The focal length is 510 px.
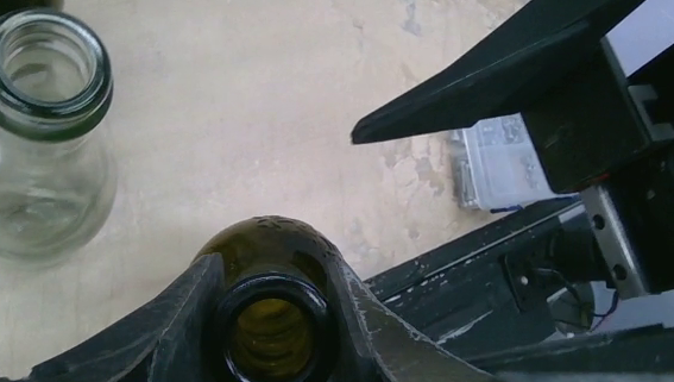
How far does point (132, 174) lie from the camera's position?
16.03 inches

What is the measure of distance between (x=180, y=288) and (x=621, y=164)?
0.16 m

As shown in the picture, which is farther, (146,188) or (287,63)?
(287,63)

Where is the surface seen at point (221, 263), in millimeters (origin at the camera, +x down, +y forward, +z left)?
(19, 135, 31)

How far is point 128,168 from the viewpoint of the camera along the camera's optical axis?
0.41 m

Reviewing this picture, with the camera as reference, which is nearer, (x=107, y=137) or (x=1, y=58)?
(x=1, y=58)

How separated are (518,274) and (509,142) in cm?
15.4

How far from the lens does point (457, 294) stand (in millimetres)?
567

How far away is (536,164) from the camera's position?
2.044ft

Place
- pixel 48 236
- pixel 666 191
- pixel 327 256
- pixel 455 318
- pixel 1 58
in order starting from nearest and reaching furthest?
pixel 1 58, pixel 327 256, pixel 666 191, pixel 48 236, pixel 455 318

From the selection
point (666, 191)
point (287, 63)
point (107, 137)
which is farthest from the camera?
point (287, 63)

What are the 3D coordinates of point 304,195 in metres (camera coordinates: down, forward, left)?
(0.004, 0.490, 0.032)

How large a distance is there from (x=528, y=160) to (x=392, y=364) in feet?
1.93

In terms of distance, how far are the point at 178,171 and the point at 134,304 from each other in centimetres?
11.3

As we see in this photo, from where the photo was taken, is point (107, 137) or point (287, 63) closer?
point (107, 137)

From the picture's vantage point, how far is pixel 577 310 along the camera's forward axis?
25.89 inches

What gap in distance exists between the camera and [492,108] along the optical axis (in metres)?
0.20

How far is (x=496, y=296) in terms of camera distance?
0.59m

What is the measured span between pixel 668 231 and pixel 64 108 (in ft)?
0.66

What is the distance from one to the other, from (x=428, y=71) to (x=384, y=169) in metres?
0.14

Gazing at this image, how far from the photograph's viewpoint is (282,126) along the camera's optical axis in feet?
1.61

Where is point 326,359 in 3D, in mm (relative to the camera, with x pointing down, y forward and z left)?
(38, 118, 3)

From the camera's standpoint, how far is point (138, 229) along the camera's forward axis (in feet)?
1.32
